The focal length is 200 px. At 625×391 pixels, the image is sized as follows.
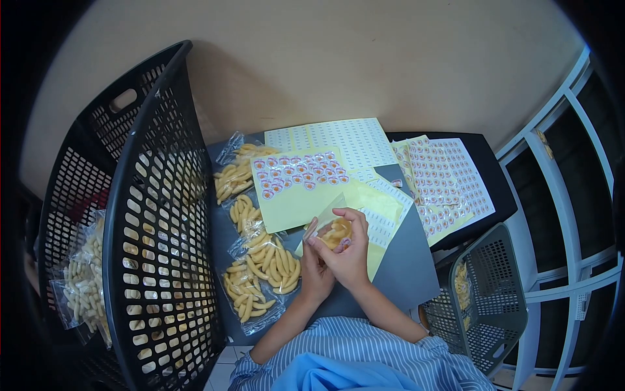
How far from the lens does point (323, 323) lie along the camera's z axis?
1.020 ft

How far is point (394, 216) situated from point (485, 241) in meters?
0.68

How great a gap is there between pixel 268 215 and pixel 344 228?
14.7 centimetres

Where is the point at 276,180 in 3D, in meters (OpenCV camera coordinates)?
(-0.099, -0.053, 0.411)

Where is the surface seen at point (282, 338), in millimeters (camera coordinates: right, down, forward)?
(-70, 227, 282)

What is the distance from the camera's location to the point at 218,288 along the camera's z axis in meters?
0.33

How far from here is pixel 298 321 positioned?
0.29 meters

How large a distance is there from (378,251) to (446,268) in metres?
0.42

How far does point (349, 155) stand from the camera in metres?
0.48

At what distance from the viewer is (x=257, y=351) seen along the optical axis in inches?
10.80

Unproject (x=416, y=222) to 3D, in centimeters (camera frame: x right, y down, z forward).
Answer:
(21.5, 3.8, 42.6)

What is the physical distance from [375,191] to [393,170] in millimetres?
81

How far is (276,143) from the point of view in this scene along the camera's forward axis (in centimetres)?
48.4

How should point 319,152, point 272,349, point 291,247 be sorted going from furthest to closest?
point 319,152, point 291,247, point 272,349

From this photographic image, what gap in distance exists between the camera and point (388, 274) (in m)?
0.38

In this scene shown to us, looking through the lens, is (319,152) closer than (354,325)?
No

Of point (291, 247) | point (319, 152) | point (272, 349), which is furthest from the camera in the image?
point (319, 152)

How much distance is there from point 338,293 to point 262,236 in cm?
18.3

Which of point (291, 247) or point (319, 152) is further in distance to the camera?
point (319, 152)

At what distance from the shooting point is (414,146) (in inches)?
23.47

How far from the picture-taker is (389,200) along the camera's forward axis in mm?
441

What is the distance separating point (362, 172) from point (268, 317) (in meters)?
0.38

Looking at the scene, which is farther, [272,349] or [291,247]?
[291,247]
